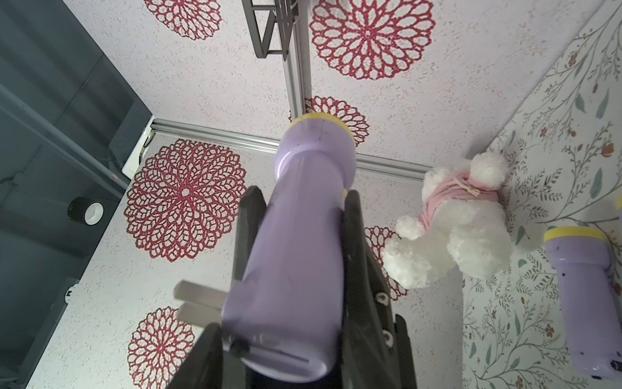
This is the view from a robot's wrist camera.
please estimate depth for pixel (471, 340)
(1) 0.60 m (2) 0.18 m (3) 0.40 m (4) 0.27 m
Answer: 1
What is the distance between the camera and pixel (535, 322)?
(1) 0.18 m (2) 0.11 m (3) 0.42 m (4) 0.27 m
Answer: 3
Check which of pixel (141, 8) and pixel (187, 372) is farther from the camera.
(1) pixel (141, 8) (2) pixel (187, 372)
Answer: 1
